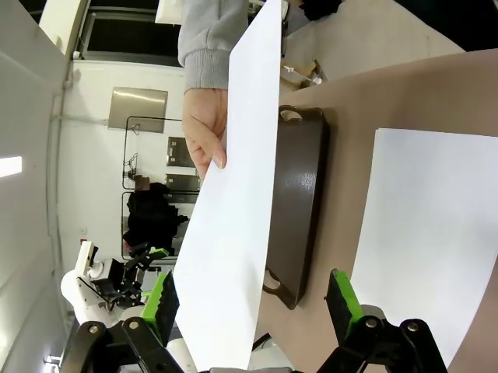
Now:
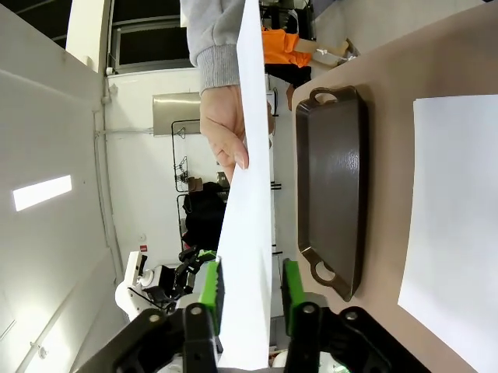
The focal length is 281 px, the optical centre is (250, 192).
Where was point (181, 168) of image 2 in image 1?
[130, 164]
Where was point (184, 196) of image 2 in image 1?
[130, 193]
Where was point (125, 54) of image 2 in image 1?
[95, 40]
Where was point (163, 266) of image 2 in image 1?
[113, 260]
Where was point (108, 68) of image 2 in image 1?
[75, 52]
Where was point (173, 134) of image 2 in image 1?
[127, 129]
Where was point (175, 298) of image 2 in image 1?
[123, 292]
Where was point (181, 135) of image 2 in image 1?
[135, 131]
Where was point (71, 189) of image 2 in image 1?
[21, 172]
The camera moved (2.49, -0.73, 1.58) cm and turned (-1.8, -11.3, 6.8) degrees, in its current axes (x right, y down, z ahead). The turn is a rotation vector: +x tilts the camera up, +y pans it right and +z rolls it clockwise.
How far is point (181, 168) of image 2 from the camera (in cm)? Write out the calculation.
Match in image 1: (130, 164)
Lens distortion: too large to triangulate
Depth ≈ 391.0 cm
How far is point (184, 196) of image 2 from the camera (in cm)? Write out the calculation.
Match in image 1: (130, 193)
Lens distortion: too large to triangulate
Depth ≈ 398.4 cm
